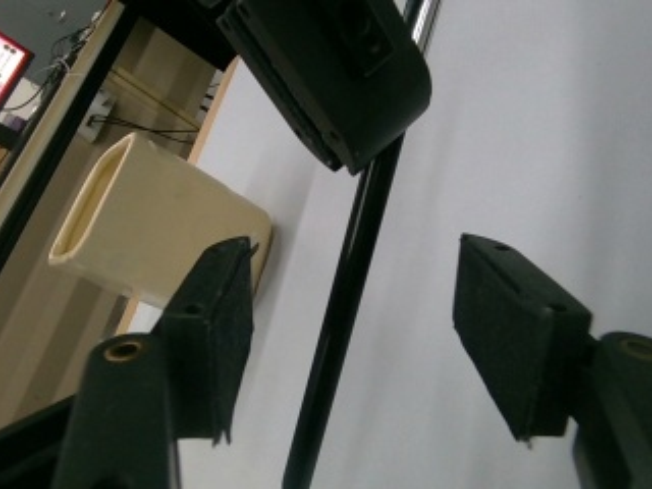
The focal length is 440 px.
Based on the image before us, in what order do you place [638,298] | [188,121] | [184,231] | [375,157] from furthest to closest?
[188,121] → [184,231] → [638,298] → [375,157]

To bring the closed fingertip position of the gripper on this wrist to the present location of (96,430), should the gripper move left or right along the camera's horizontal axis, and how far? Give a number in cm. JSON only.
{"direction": "left", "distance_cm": 3.3}

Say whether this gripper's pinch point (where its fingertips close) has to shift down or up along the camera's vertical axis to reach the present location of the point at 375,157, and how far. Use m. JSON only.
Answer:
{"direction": "up", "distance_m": 0.026}

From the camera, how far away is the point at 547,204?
0.563 feet

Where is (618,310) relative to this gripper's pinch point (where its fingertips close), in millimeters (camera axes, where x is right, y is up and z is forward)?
(85, -13, 26)

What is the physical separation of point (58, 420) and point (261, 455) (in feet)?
0.58

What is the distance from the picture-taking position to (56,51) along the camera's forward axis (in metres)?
1.57

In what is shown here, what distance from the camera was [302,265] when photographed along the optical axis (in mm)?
267

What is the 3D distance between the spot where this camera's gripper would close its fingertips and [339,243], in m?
0.14

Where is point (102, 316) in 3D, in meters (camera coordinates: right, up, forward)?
(-0.722, -0.234, 1.402)

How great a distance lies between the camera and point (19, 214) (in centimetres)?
97.1

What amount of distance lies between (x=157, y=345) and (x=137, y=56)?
1700 millimetres

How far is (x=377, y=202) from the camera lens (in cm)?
10.0

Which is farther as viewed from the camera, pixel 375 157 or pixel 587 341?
pixel 375 157

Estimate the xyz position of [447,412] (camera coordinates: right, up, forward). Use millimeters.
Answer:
(45, -62, 164)

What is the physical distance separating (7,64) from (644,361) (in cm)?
196.4

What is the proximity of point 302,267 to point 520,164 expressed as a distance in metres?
0.13

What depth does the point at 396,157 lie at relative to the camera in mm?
98

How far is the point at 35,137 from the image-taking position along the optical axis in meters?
1.28

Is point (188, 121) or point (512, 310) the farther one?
point (188, 121)

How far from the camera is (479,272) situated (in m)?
0.09

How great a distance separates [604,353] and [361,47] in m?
0.06

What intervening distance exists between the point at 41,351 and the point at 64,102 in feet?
2.36

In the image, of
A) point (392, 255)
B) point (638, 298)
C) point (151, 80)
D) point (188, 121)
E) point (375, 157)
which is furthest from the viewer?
point (188, 121)

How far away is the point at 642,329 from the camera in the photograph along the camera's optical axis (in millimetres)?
133

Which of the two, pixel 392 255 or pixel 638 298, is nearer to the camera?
pixel 638 298

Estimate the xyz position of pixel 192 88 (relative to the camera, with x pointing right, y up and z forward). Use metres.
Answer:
(-0.506, 0.591, 1.655)
